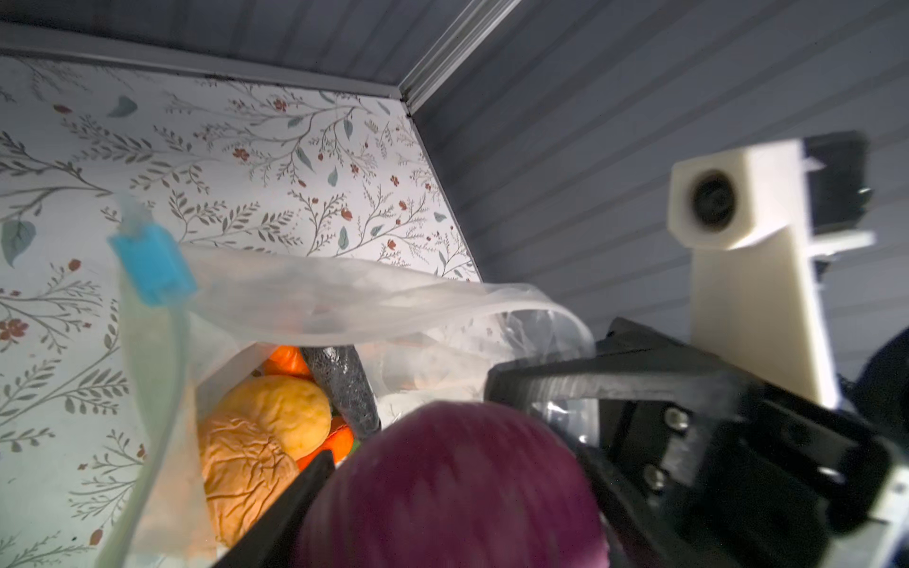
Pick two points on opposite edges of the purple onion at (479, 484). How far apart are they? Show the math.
Actual size: about 5.9 cm
Edge pixels: (325, 484), (588, 484)
Size in the image = 588 - 325 = 263 px
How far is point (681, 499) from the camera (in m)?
0.109
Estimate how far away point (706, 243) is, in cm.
12.1
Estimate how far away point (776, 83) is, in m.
0.362
